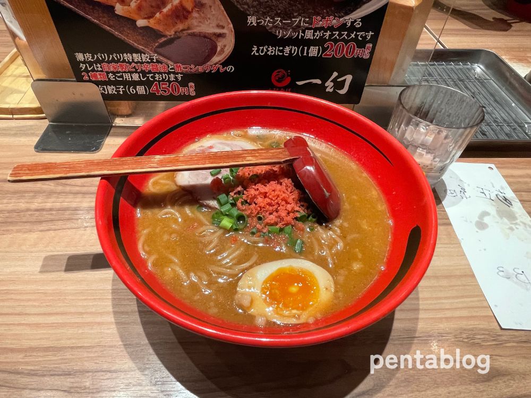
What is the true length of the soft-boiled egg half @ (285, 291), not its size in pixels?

Around 5.6 cm, longest side.

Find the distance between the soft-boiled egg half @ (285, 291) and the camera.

Around 24.1 cm.

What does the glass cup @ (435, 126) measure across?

roughly 7.0 cm

